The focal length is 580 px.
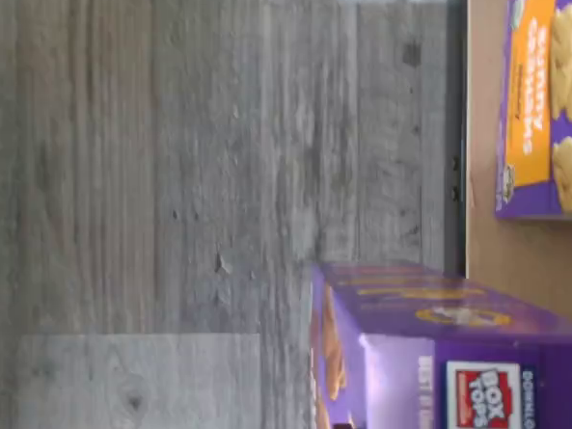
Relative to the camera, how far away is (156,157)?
0.445 meters

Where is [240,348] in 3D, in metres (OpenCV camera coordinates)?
(-0.034, 0.102, 0.439)

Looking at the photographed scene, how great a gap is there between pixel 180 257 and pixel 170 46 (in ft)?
0.526

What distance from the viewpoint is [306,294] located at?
43.9 cm

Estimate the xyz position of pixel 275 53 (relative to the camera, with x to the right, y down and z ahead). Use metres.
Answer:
(-0.008, -0.122, 0.444)

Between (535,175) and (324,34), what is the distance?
0.210 metres

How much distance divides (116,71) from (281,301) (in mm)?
215

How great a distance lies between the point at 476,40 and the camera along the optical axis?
0.373 m

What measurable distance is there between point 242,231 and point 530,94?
22.2 centimetres

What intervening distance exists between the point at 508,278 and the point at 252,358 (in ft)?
0.635

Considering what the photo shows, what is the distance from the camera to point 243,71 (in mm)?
445

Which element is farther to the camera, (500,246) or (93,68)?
(93,68)

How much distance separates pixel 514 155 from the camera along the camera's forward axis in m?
0.333

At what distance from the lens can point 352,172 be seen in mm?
441

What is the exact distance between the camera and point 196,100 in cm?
44.5

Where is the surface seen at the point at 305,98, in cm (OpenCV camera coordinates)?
(1.5, -8.8, 44.3)

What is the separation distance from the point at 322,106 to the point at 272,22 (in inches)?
2.90

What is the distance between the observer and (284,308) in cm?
43.9

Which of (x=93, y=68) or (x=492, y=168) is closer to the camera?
(x=492, y=168)

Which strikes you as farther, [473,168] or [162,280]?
[162,280]

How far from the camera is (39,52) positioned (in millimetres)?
450
